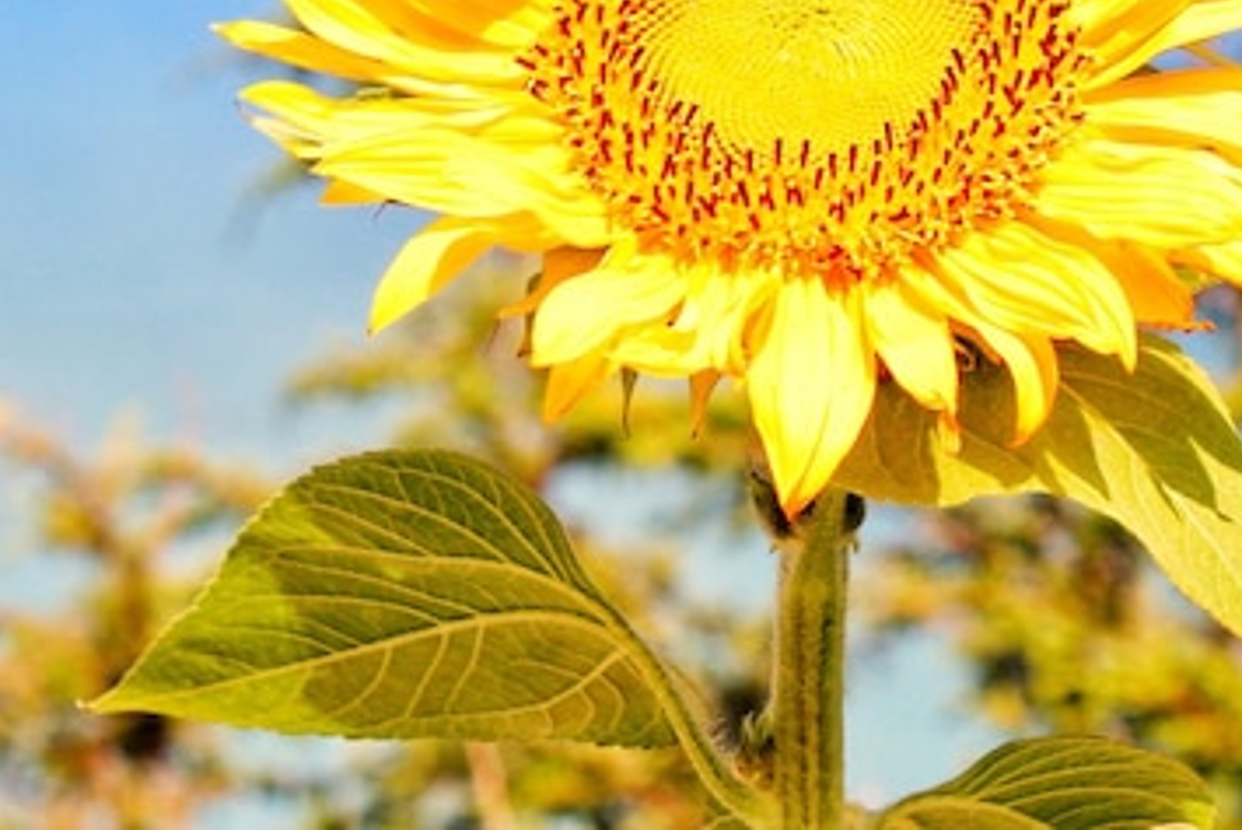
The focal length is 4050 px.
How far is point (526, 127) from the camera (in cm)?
68.0
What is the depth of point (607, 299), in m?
0.643
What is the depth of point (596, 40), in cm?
68.3
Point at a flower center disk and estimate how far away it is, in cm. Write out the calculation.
Position in the image: (806, 64)
Edge pixels: (526, 57), (1086, 64)
Size in pixels = √((1086 − 526)² + (64 − 57)²) = 560 px
Real size ≈ 9.4 cm
Distance from the camera = focal length × real size ÷ size in pixels = 4050 × 9.4 ÷ 560 = 68.0 cm
